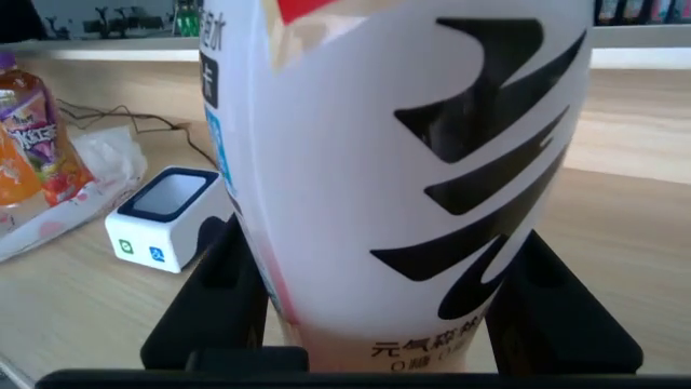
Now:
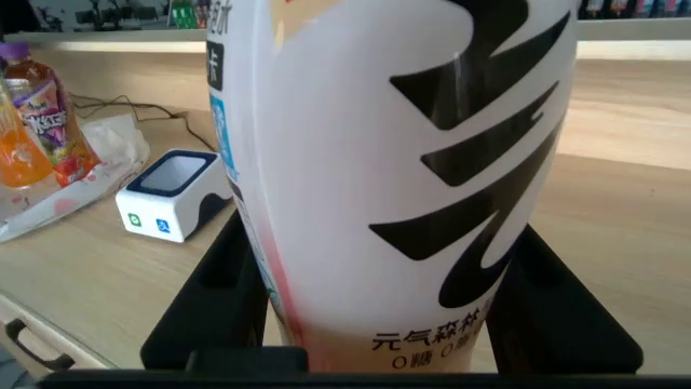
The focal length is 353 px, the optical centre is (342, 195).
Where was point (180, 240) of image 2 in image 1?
[176, 270]
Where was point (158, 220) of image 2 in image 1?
[151, 248]
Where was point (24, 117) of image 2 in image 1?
[9, 131]
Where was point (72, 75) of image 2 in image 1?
[69, 84]
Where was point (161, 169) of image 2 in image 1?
[156, 189]
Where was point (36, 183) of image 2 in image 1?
[23, 201]
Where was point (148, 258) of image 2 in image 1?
[140, 291]
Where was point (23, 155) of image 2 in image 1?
[10, 171]
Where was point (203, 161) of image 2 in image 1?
[203, 181]
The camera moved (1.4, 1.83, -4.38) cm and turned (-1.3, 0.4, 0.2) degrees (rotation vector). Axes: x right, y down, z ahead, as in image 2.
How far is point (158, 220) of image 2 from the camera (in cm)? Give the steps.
Match in image 1: (151, 248)
Lens distortion: small
Corrected for the turn = (151, 248) rotated by (1.3, -0.4, -0.2) degrees = (149, 241)
Shift in y = 241 - 220 = 21 px
Pixels from centre = 241 - 195 = 46 px
Depth = (focal length * move down - pixels from centre * move ahead) / shift = (353 * 1.83 - 46 * (-4.38)) / 21 = (645.99 - (-201.48)) / 21 = 847.47 / 21 = 40.4 cm
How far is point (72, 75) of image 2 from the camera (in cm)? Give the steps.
Match in image 1: (69, 84)
Lens distortion: small
Corrected for the turn = (69, 84) rotated by (1.3, -0.4, -0.2) degrees = (63, 75)
Shift in x = 63 - 72 = -9 px, too small to triangulate
Estimated depth: about 104.9 cm
